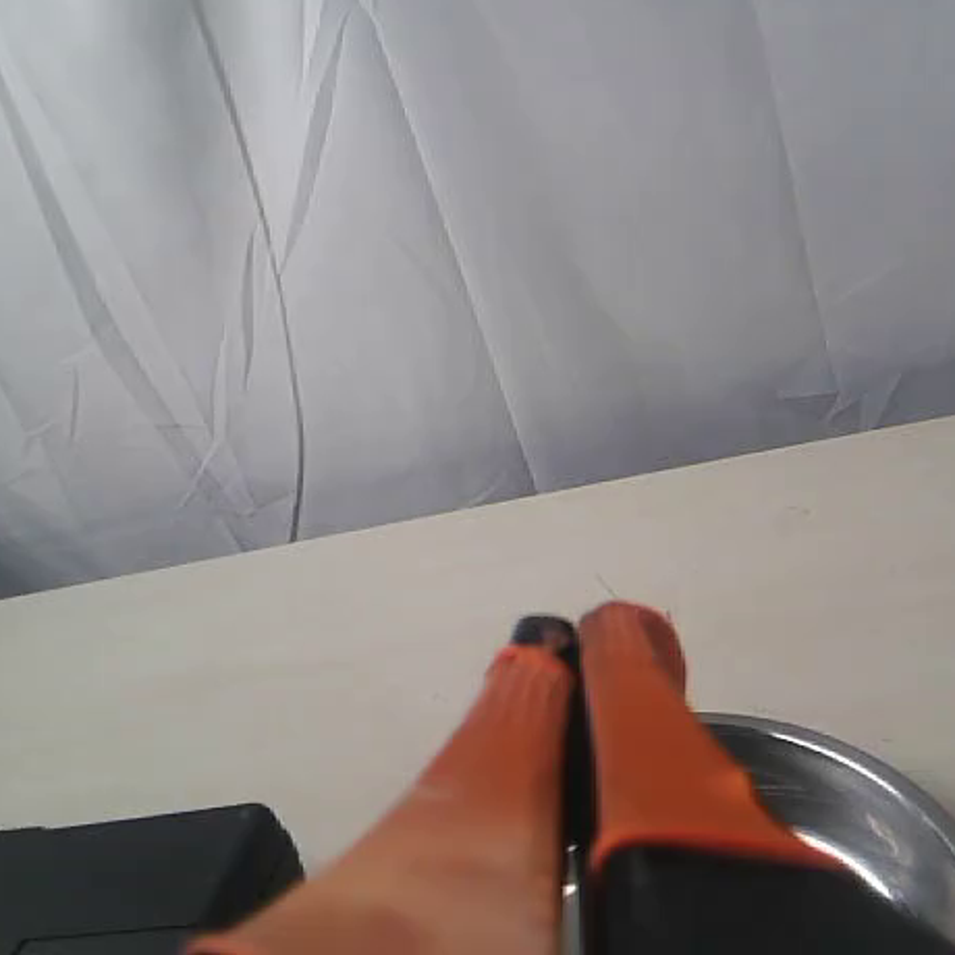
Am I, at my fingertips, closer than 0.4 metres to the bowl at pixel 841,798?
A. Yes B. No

A

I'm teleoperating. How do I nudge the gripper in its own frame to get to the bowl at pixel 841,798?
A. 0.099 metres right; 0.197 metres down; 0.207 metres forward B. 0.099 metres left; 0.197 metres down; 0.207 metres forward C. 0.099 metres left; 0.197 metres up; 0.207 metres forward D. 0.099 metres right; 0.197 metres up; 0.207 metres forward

A

